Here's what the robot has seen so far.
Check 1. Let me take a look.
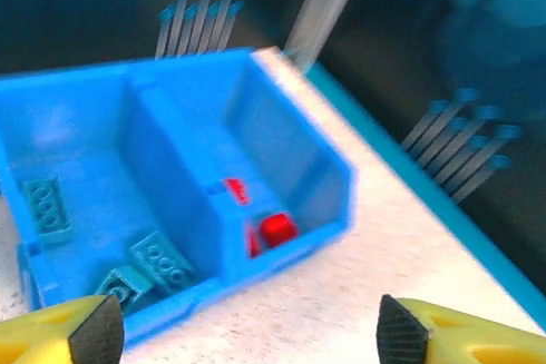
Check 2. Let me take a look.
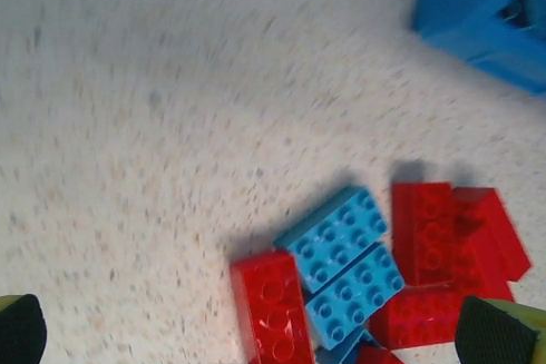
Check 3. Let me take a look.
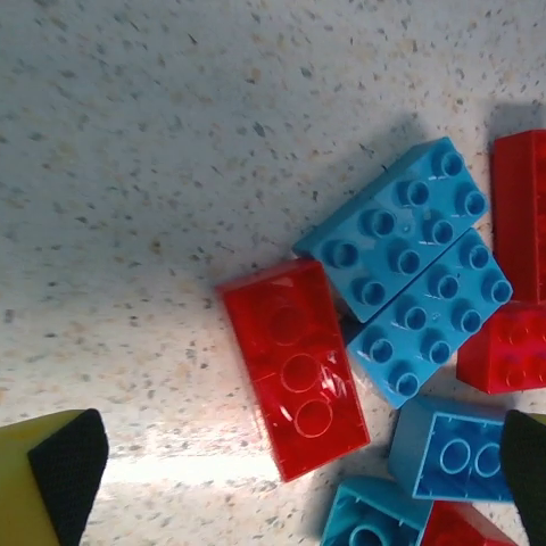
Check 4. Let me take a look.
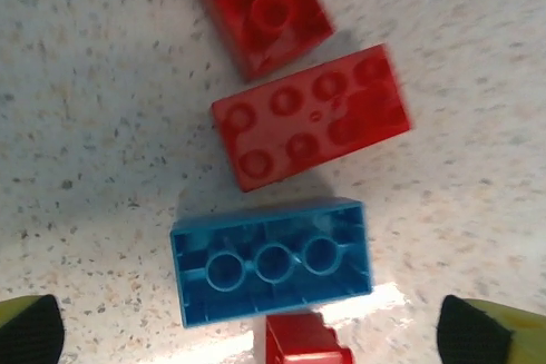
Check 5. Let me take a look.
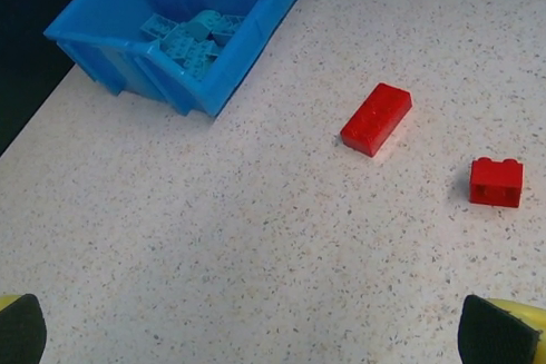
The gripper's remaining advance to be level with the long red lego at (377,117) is 29 cm.
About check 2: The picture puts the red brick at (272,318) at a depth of 23 cm.
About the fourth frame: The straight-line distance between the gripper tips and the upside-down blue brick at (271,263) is 5 cm.
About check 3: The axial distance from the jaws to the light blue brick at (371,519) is 3 cm.
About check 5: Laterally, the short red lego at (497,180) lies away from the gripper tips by 17 cm to the right.
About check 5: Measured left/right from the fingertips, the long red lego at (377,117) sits 11 cm to the right.
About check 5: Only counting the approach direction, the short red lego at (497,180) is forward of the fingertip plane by 19 cm.
